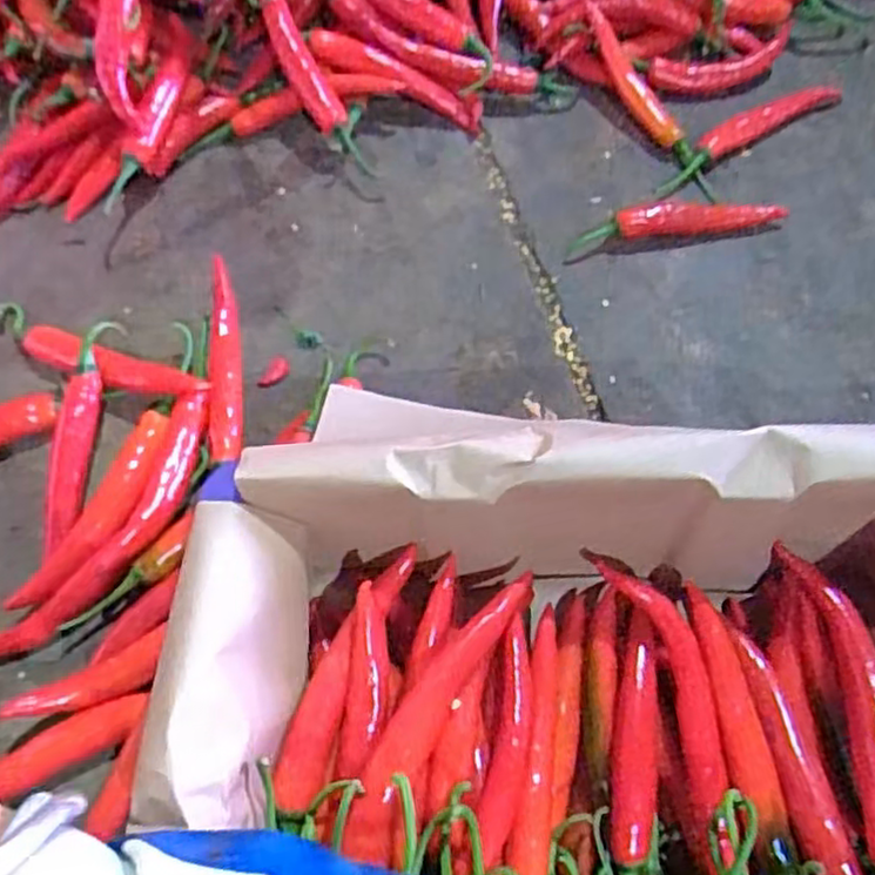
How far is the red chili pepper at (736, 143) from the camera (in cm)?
55.1
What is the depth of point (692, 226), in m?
0.52
